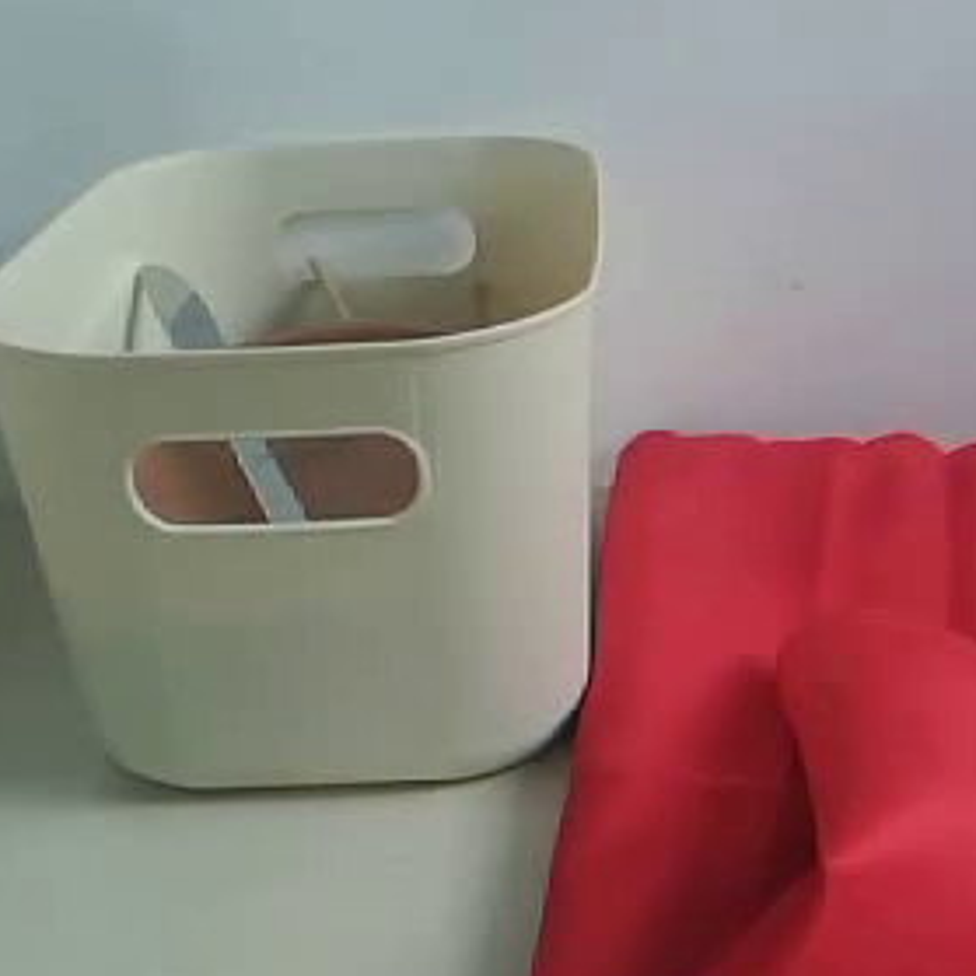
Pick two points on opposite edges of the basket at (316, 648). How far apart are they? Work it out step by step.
True span ~ 15.6 cm
Edge pixels: (16, 471), (586, 456)
Apparent span = sqrt((586 - 16)**2 + (471 - 456)**2) = 570 px
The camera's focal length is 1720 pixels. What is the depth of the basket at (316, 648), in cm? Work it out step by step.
Distance = focal length * true span / apparent span = 1720 * 15.6 / 570 = 47.1 cm
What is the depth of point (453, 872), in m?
0.479
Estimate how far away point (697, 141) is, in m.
0.652
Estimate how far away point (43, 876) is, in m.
0.489
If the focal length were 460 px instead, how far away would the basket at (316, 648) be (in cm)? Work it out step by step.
Distance = focal length * true span / apparent span = 460 * 15.6 / 570 = 12.6 cm
